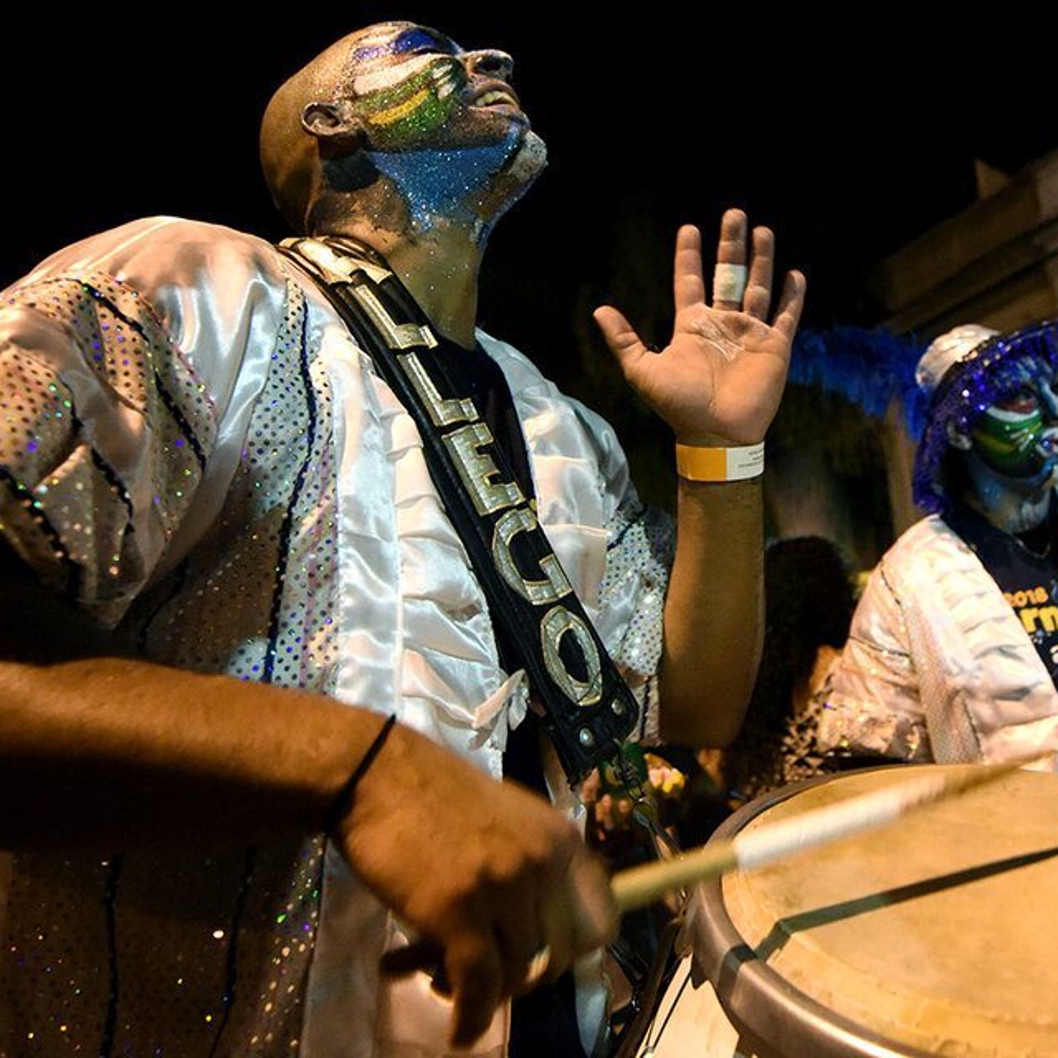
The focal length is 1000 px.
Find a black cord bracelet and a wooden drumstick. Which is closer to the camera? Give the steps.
Black cord bracelet: pixel (356, 777), depth ≈ 46.3 cm
Wooden drumstick: pixel (799, 832), depth ≈ 57.0 cm
Compare the depths: 46.3 < 57.0
Closer: black cord bracelet
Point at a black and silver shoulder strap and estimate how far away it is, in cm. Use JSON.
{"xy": [481, 509], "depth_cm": 72.5}
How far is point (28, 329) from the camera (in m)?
0.503
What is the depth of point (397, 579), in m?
0.628
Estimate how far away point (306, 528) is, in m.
0.611
